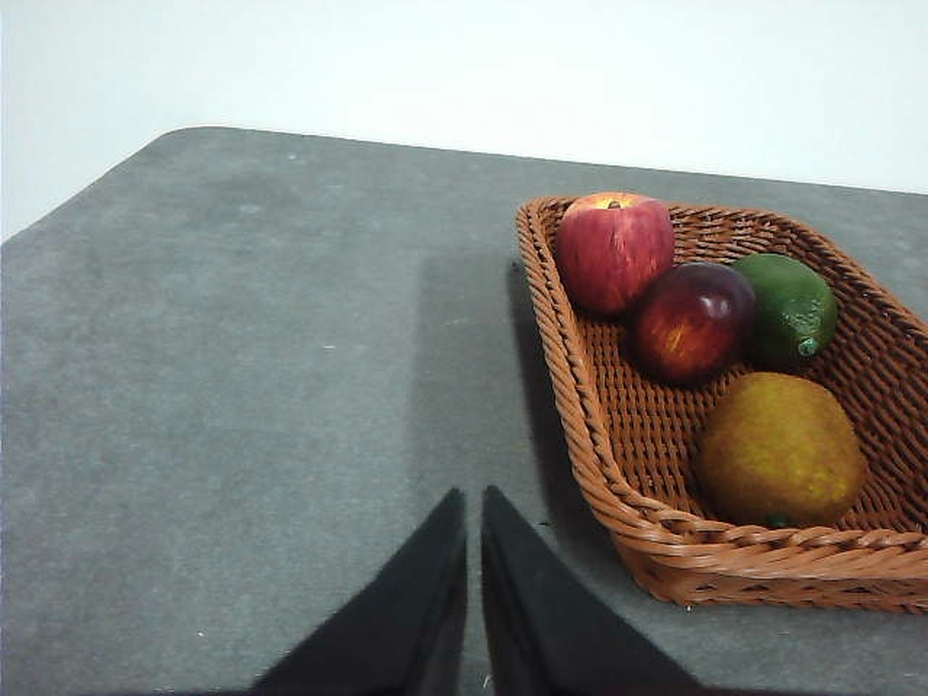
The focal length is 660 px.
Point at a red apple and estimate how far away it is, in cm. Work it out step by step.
Position in the image: (615, 250)
Edge pixels: (604, 194), (627, 307)
Size in the image = sqrt((627 - 604)^2 + (307 - 194)^2) = 115 px
Physical size: about 7.0 cm
Distance = focal length * physical size / size in the image = 660 * 7.0 / 115 = 40.2 cm
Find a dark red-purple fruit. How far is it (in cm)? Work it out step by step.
Position in the image: (690, 321)
Edge pixels: (652, 376), (733, 268)
Size in the image = sqrt((733 - 652)^2 + (376 - 268)^2) = 135 px
Physical size: about 6.9 cm
Distance = focal length * physical size / size in the image = 660 * 6.9 / 135 = 33.7 cm
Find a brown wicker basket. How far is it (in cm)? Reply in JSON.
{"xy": [640, 500], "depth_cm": 20.4}
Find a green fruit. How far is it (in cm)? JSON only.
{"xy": [786, 306], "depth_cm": 34.6}
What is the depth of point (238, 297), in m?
0.41
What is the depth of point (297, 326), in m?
0.38
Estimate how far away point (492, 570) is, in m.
0.10
